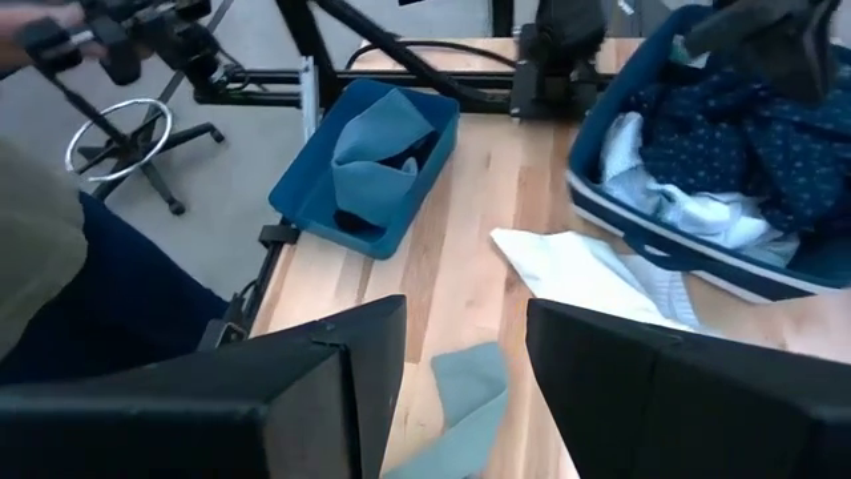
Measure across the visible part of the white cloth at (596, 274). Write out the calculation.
Real span ≈ 22.0 cm
Endpoints: (503, 252), (688, 296)
Span in the image = sqrt((688 - 503)^2 + (296 - 252)^2) = 190 px
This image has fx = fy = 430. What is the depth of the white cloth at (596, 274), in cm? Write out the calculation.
Depth = focal length * real span / span in the image = 430 * 22.0 / 190 = 49.8 cm
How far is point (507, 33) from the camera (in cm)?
149.7
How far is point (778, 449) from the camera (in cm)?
4.4
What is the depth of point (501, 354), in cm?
50.5
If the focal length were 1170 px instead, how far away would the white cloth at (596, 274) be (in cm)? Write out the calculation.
Depth = focal length * real span / span in the image = 1170 * 22.0 / 190 = 135.5 cm
